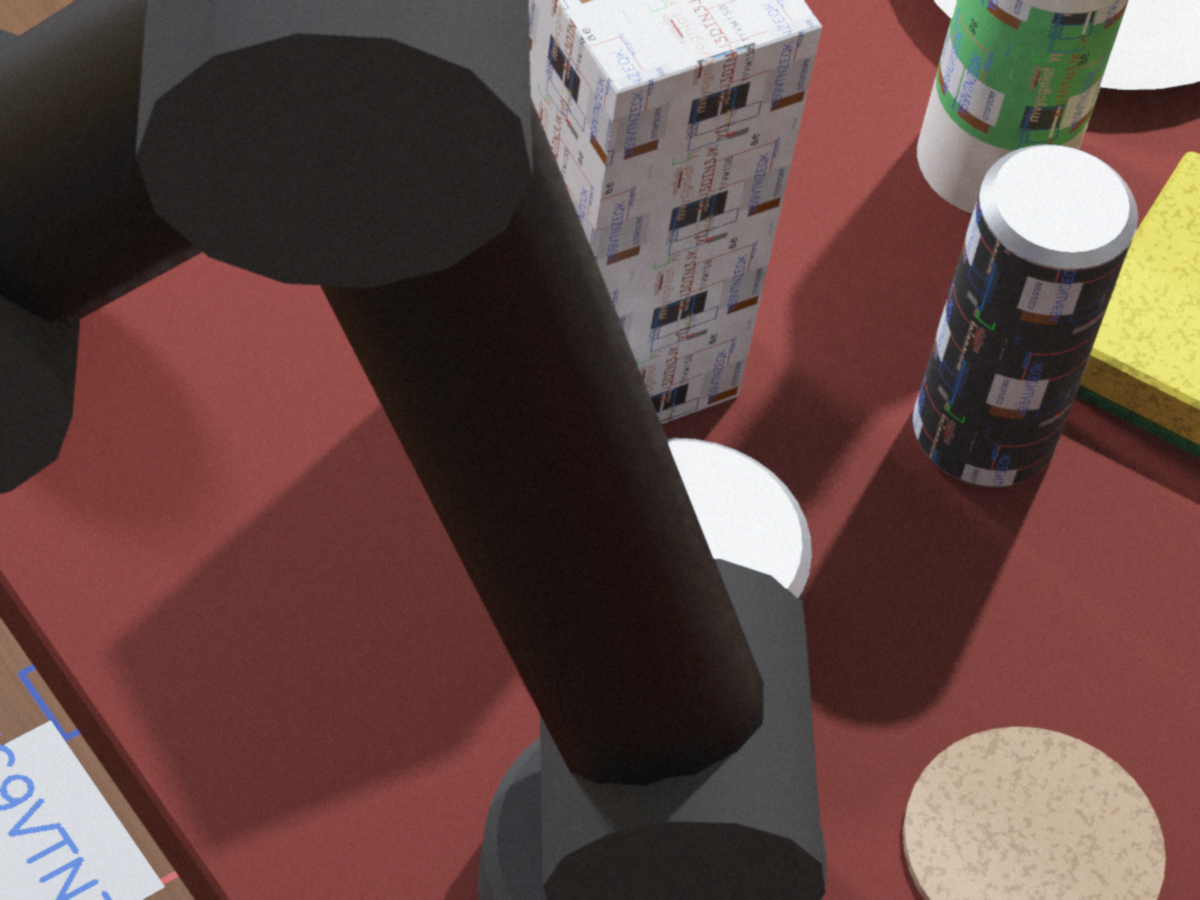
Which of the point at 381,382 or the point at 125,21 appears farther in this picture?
the point at 381,382

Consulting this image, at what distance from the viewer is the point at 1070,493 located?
118.4 centimetres

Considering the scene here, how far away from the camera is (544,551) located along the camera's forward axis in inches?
33.34

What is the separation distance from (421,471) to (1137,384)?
0.426m

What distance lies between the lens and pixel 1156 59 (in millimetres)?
1297

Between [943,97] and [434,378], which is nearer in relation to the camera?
[434,378]

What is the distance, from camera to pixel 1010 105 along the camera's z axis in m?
1.204

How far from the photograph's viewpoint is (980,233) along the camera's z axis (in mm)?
1090

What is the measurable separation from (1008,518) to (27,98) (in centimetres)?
52.4

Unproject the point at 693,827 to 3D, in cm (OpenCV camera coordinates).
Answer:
(2.7, 10.8, 94.1)

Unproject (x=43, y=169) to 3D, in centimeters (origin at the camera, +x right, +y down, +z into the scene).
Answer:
(-12.5, -6.3, 74.0)

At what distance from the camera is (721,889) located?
97.3cm

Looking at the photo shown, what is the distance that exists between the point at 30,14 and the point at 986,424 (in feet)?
3.887

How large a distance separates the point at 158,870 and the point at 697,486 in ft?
2.567

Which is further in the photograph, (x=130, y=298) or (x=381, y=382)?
(x=130, y=298)

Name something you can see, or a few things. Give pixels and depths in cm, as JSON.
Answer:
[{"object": "can", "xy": [1023, 313], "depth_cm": 109.7}]

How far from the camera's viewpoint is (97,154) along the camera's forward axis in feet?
2.400

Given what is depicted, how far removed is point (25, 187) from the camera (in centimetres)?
74.5
